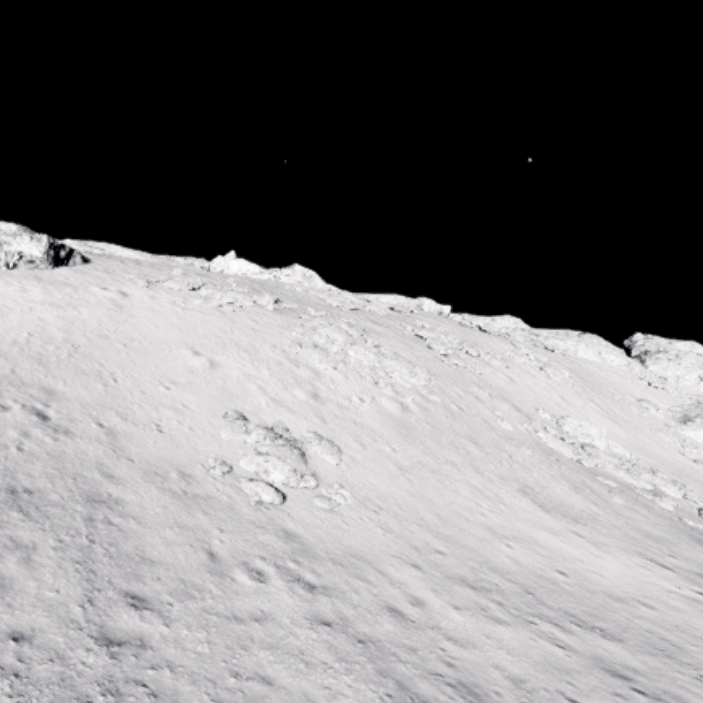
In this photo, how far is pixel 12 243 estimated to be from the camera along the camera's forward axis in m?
27.0

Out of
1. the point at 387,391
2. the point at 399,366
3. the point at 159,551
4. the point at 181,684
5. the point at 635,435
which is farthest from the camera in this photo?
the point at 635,435

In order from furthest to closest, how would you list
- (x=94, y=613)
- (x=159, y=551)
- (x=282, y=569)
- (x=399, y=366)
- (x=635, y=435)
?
1. (x=635, y=435)
2. (x=399, y=366)
3. (x=282, y=569)
4. (x=159, y=551)
5. (x=94, y=613)

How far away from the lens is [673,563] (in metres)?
20.8

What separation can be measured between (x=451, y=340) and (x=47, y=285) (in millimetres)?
27023

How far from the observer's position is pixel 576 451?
91.6ft

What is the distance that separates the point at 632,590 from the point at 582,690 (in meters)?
6.90

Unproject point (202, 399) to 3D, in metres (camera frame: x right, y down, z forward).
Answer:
(-5.65, 1.75, 19.48)

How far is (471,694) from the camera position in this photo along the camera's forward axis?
1071cm

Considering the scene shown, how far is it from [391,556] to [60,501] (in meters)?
8.39

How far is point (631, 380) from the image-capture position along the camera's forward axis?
2133 inches

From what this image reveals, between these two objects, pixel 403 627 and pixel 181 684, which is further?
pixel 403 627

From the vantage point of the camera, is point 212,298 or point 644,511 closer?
point 644,511

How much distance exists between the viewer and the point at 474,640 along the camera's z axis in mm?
12468

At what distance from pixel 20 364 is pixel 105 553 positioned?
9.91 meters

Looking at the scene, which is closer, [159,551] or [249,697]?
[249,697]

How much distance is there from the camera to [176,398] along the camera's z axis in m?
18.9

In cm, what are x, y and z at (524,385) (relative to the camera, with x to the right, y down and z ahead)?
(1190, 214, 3757)

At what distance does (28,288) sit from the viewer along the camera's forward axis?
24732 millimetres

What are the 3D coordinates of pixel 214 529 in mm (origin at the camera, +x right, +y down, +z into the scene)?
(-3380, 4226, 12976)

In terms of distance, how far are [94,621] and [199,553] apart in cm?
295

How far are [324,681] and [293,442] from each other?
9331mm

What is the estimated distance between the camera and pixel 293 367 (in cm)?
2499
